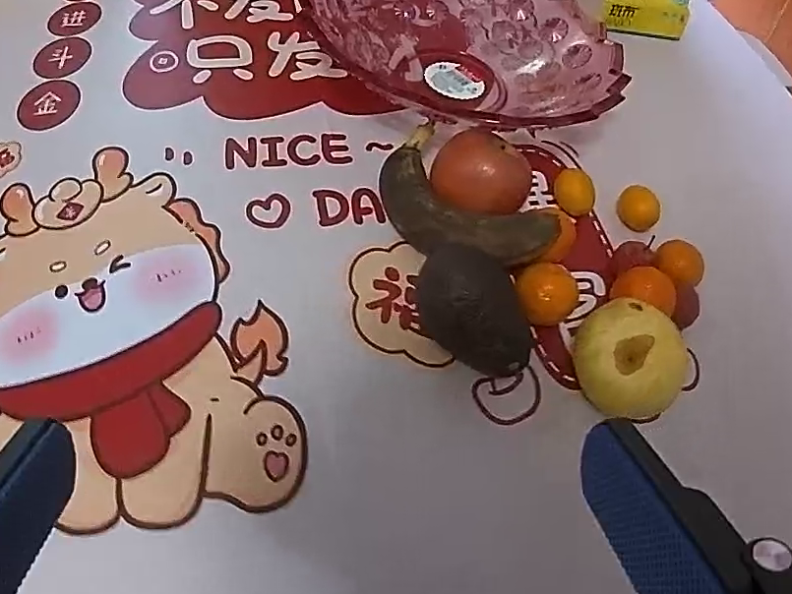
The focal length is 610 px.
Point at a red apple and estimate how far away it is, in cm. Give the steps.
Position in the image: (479, 171)
Opposite edges: (434, 157), (530, 188)
Apparent size = √((530 - 434)² + (188 - 157)²) = 101 px
True size ≈ 6.7 cm
Depth = focal length × true size / apparent size = 610 × 6.7 / 101 = 40.5 cm
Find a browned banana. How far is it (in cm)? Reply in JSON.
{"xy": [460, 218], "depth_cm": 36.6}
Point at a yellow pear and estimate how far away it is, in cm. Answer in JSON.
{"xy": [632, 356], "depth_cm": 30.9}
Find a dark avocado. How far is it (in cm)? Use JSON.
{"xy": [471, 309], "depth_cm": 32.4}
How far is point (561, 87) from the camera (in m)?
0.476
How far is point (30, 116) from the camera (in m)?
0.449
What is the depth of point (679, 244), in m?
0.380
